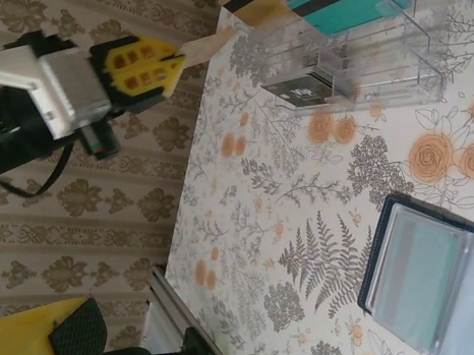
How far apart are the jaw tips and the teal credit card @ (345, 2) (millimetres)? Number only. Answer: 273
